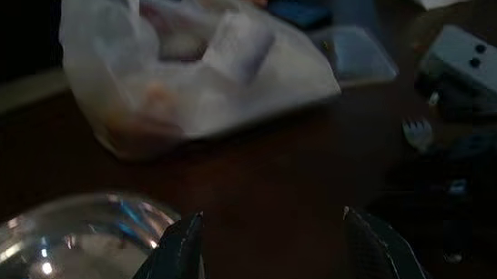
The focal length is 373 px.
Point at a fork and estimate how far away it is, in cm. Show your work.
Location: (417, 133)
Edges: (405, 137), (433, 134)
Size in pixels = sqrt((433 - 405)^2 + (137 - 134)^2) = 28 px
Physical size ≈ 2.5 cm
Distance = focal length * physical size / size in pixels = 373 * 2.5 / 28 = 33.3 cm
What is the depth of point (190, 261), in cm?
8.8
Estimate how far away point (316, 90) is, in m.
0.391
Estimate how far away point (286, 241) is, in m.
0.290
